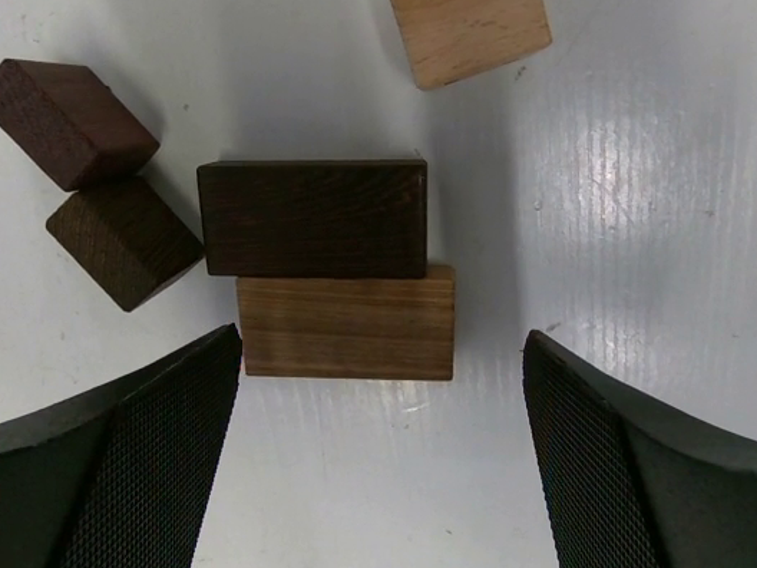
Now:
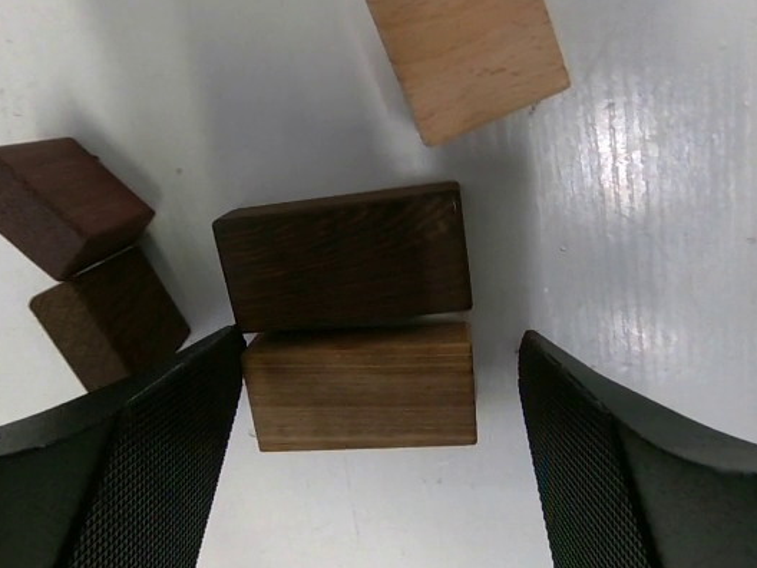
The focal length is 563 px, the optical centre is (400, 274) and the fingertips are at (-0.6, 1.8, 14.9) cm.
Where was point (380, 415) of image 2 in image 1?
[363, 345]
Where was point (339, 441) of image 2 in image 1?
[321, 369]
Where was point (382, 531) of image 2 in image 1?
[349, 472]
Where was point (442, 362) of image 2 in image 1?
[425, 296]
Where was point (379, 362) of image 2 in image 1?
[365, 292]
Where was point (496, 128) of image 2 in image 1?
[484, 86]
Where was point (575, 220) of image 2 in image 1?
[550, 181]
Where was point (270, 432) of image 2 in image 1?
[256, 355]
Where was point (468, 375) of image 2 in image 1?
[448, 311]
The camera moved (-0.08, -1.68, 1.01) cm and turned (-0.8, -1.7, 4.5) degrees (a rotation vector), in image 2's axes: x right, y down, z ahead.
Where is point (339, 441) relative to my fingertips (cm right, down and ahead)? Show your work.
Same point in image 1: (321, 369)
Lens distortion: small
With the camera's turn undone = (321, 369) rotated by (0.8, 1.7, -4.5) degrees = (345, 366)
Shift in y = 366 - 441 = -75 px
Pixels from centre = 366 - 274 = 92 px
Depth = (focal length * move down - pixels from centre * move ahead) / shift = (563 * (-1.68) - 92 * 1.01) / (-75) = (-945.84 - 92.92) / (-75) = -1038.76 / (-75) = 13.9 cm
Right of the camera = (x - centre x) * depth / focal length = (339 - 400) * 13.9 / 563 = -1.5 cm
Down from the camera = (y - centre y) * depth / focal length = (441 - 274) * 13.9 / 563 = 4.1 cm
From the fingertips = (right, down, depth) - fingertips = (-1.5, 4.1, 13.9) - (-0.6, 1.8, 14.9) = (-0.9, 2.3, -1.0) cm
If I closed now, would that point be between the fingertips? yes
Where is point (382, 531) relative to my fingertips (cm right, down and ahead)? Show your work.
Same point in image 1: (349, 472)
Lens distortion: small
With the camera's turn undone = (349, 472) rotated by (0.8, 1.7, -4.5) degrees = (381, 466)
Shift in y = 466 - 531 = -65 px
Pixels from centre = 466 - 274 = 192 px
Depth = (focal length * move down - pixels from centre * move ahead) / shift = (563 * (-1.68) - 192 * 1.01) / (-65) = (-945.84 - 193.92) / (-65) = -1139.76 / (-65) = 17.5 cm
Right of the camera = (x - centre x) * depth / focal length = (382 - 400) * 17.5 / 563 = -0.6 cm
Down from the camera = (y - centre y) * depth / focal length = (531 - 274) * 17.5 / 563 = 8.0 cm
From the fingertips = (right, down, depth) - fingertips = (-0.6, 8.0, 17.5) - (-0.6, 1.8, 14.9) = (0.0, 6.2, 2.6) cm
If I closed now, would that point be between the fingertips? no
